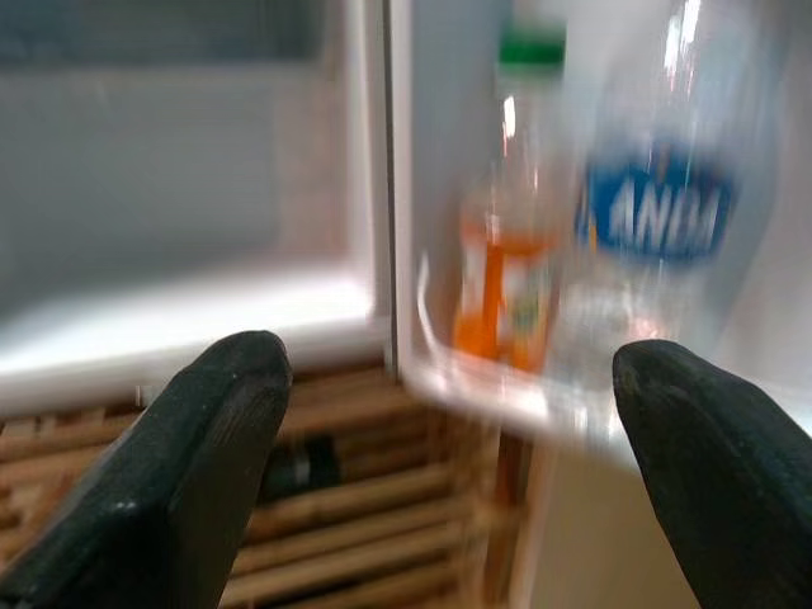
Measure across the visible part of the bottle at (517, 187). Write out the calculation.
Real size ≈ 16.0 cm
Edges: (502, 362), (532, 32)
Apparent size = √((532 − 502)² + (362 − 32)²) = 331 px
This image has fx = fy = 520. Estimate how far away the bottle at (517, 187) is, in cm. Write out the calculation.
Distance from the camera = focal length × real size / apparent size = 520 × 16.0 / 331 = 25.1 cm
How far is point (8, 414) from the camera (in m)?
0.380
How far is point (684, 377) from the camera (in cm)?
7.9
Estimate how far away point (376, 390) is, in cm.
44.1
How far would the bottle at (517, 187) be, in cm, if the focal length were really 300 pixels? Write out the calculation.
Distance from the camera = focal length × real size / apparent size = 300 × 16.0 / 331 = 14.5 cm
